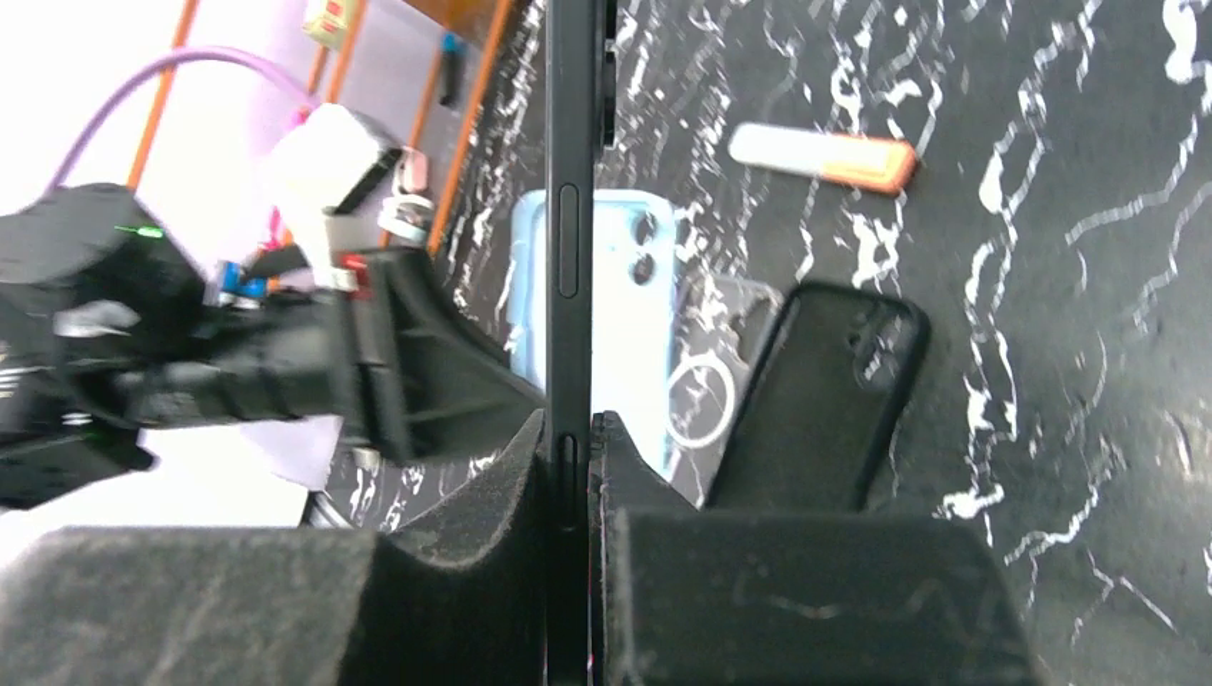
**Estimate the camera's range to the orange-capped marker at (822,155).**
13.0 inches.

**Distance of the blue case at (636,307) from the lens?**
11.3 inches.

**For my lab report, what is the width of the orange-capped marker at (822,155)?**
0.9 inches.

